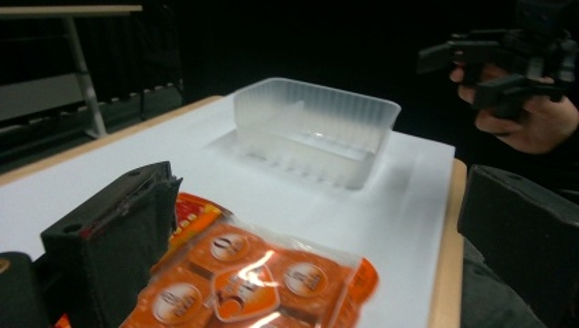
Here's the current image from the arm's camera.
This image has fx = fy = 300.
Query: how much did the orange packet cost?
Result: i can't tell its price from the photo.
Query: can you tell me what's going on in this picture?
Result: a gripper's dark jaws are over a white-topped table with shiny orange packaging up close and a see-through tub further back, while a hand holds a black device on the right.
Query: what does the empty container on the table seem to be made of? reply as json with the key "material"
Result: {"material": "clear plastic"}
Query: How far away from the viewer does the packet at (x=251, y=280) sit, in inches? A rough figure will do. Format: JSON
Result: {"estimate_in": 10}
